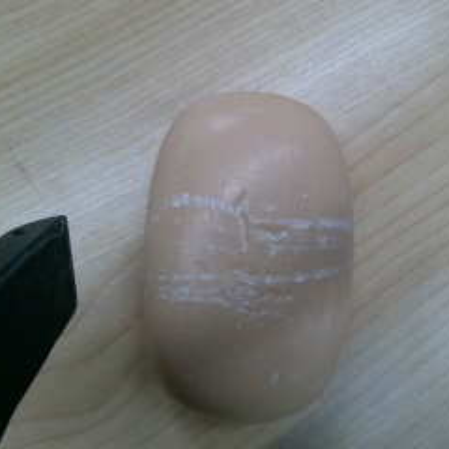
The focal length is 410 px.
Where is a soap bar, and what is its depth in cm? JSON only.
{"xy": [247, 253], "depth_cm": 10.2}
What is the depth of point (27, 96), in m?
0.129
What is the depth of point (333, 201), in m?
0.107
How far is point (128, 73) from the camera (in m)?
0.130
